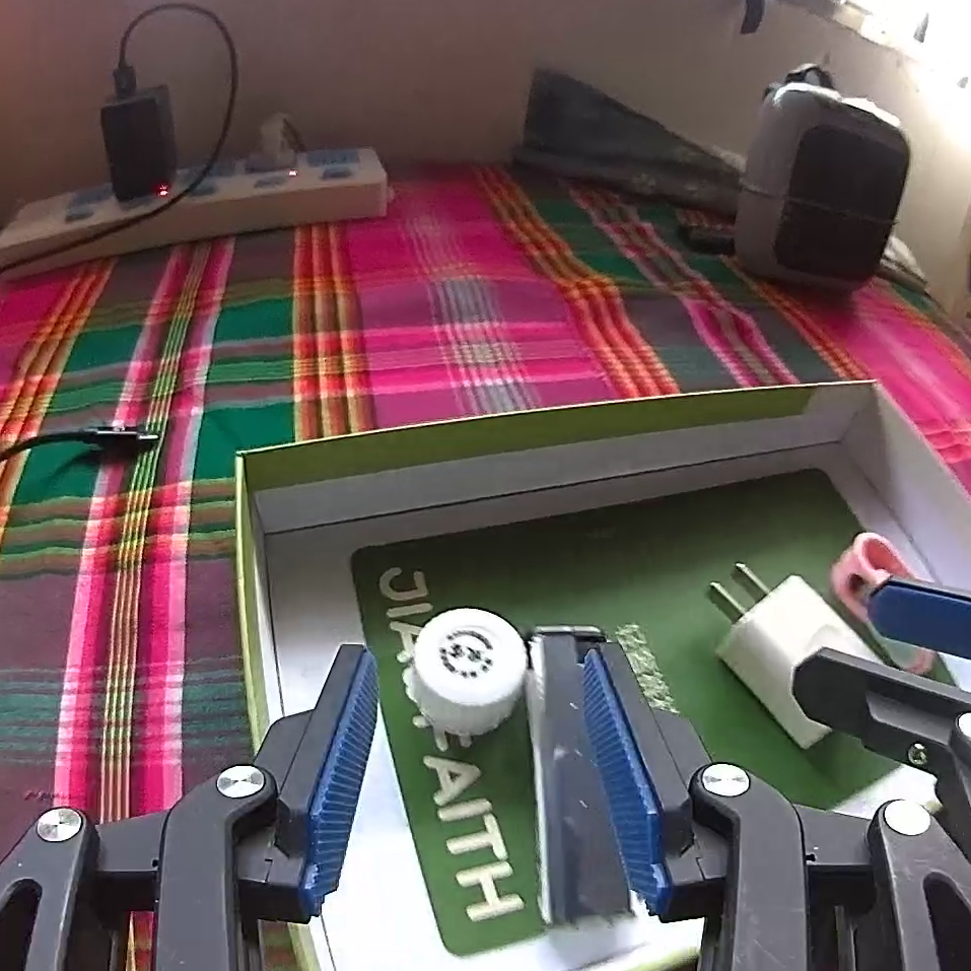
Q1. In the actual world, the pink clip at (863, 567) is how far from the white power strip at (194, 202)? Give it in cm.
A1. 37.9 centimeters or so.

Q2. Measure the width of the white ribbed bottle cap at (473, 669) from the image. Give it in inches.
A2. Looks like 1.2 inches.

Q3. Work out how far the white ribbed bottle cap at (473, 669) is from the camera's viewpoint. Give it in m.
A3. Approximately 0.144 meters.

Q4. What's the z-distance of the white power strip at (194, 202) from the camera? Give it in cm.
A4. That's 31.2 centimeters.

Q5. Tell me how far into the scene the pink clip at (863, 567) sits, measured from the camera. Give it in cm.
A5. Depth: 17.7 centimeters.

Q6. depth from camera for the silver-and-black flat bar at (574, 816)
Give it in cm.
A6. I'd estimate 13.0 centimeters.

